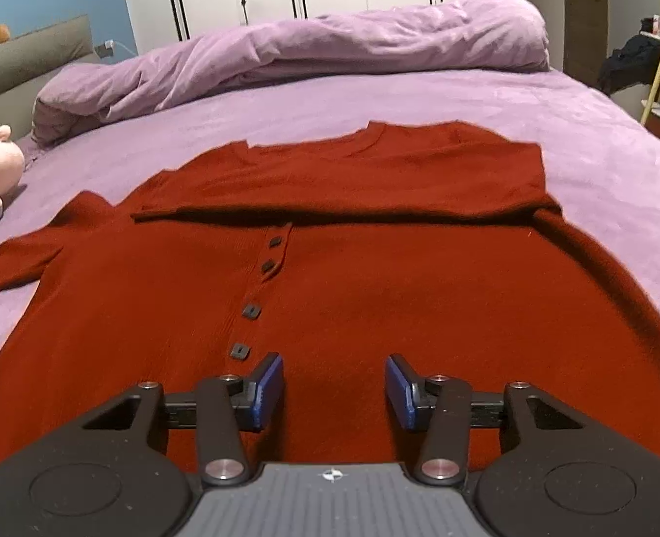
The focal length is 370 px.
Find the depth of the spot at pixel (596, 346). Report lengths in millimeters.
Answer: Approx. 154 millimeters
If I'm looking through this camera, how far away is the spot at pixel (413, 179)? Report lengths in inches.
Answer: Approx. 12.9 inches
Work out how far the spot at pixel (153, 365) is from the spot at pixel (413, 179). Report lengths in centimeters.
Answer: Approx. 26.5 centimeters
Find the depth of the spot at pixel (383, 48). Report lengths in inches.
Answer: Approx. 28.8 inches
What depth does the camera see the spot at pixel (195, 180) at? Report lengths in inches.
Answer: Approx. 15.6 inches
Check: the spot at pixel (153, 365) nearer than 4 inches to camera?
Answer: No
